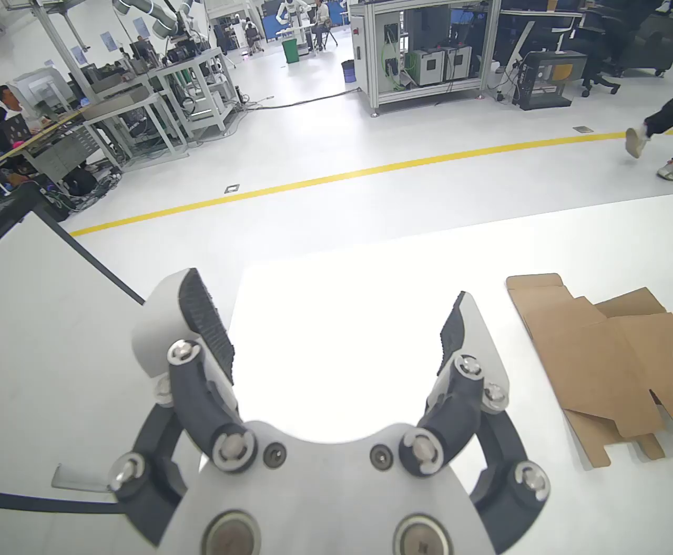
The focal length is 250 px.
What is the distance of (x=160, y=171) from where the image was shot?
9.234ft

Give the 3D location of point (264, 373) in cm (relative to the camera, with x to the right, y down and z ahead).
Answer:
(-8.3, 12.4, 33.1)

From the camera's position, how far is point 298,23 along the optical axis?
18.550 feet

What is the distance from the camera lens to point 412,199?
1593 millimetres

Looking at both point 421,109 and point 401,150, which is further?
point 421,109

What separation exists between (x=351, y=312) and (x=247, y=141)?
10.220 feet

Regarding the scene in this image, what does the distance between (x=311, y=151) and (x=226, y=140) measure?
1369 mm

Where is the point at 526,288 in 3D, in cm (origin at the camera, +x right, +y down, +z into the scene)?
(27.8, 1.2, 34.2)

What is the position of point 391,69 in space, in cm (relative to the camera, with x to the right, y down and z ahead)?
(62.1, -204.6, 233.6)

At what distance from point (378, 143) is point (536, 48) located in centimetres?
178.7

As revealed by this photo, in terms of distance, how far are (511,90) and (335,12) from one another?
23.906 ft

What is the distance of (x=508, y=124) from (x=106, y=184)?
4.276 meters

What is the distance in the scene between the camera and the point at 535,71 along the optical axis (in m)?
1.938

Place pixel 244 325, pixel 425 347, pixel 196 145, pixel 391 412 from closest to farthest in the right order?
pixel 391 412, pixel 425 347, pixel 244 325, pixel 196 145

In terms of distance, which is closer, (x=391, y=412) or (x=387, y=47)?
(x=391, y=412)

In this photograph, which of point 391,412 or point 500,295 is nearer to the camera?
point 391,412

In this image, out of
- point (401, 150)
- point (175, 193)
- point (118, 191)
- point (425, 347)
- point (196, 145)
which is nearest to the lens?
point (425, 347)

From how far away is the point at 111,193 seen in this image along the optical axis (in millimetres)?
2724

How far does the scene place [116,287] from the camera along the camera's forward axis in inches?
19.52

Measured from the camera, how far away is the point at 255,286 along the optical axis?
1.438 ft

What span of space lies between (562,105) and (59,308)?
349.8 centimetres

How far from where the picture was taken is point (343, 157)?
212.2 cm

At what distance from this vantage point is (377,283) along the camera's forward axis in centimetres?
39.9
